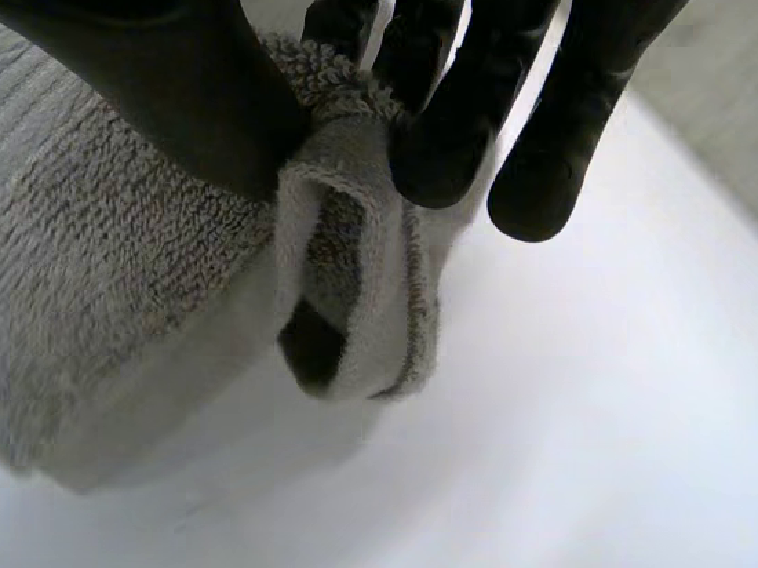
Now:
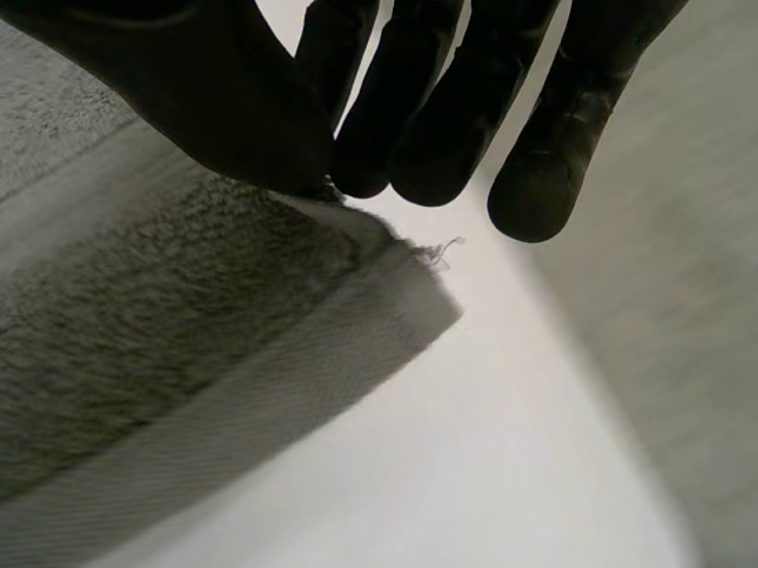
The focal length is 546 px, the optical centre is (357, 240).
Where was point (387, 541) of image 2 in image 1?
[641, 464]
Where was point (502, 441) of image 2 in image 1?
[721, 347]
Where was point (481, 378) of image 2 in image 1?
[679, 282]
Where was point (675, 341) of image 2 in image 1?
out of view
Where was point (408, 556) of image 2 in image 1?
[666, 478]
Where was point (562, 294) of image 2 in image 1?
[735, 183]
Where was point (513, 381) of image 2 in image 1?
[711, 282]
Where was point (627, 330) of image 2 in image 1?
out of view
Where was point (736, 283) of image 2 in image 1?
out of view
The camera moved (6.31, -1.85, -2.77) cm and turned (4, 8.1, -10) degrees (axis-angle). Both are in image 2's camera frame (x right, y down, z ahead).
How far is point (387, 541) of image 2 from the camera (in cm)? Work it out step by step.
In image 1: (641, 464)
Lens distortion: small
Without the rotation = (641, 464) rotated by (-4, -8.1, 10) degrees = (513, 535)
Shift in x = 513 − 387 = 126 px
Pixels from centre = 513 − 357 = 156 px
Depth = (focal length × move right − pixels from centre × move ahead) / shift = (546 × 6.31 − 156 × (-2.77)) / 126 = (3445.26 − (-432.12)) / 126 = 3877.38 / 126 = 30.8 cm
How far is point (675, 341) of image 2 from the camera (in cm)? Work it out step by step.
In image 1: out of view, so can't triangulate
Depth by eye ≈ 52.7 cm
